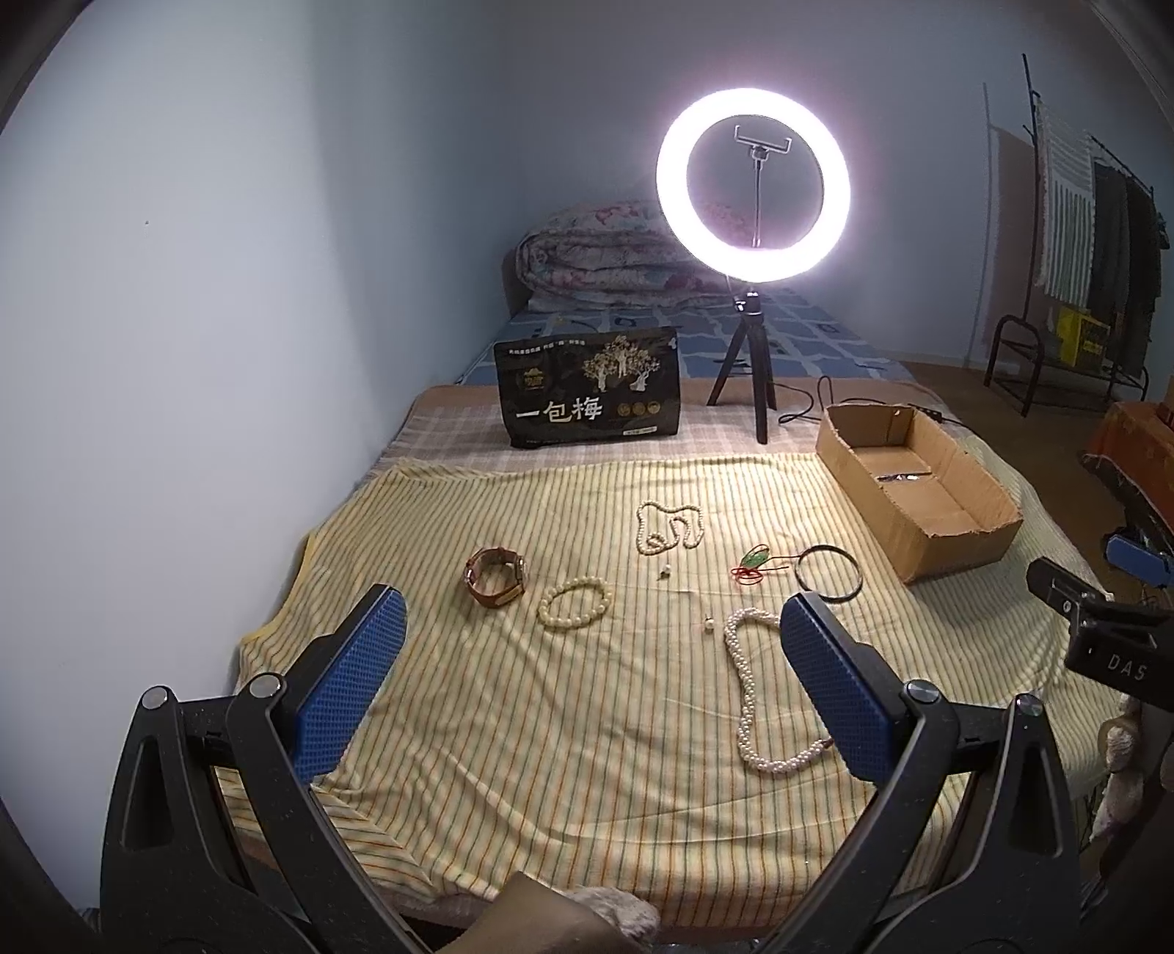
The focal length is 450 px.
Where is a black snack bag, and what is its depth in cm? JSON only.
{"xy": [591, 387], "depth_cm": 58.7}
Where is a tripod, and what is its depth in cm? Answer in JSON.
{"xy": [753, 333], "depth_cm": 57.5}
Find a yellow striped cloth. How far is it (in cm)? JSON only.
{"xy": [558, 734], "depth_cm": 28.0}
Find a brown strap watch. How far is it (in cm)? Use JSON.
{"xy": [497, 578], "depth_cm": 41.0}
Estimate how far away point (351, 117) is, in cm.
44.3
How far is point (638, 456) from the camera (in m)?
0.58
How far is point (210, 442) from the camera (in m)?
0.31
